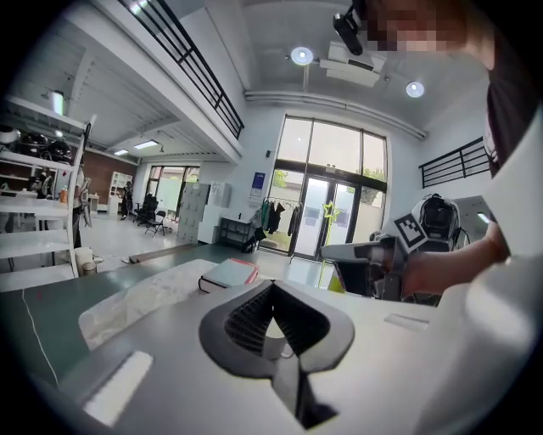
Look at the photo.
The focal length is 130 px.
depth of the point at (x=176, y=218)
~13.8 feet

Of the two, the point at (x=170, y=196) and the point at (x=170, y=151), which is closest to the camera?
the point at (x=170, y=151)

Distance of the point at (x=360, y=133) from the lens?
~10.9 feet

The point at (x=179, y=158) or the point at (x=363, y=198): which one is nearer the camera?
the point at (x=363, y=198)

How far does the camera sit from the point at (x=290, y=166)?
~11.9 feet

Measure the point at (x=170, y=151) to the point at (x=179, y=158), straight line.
~1.4 feet

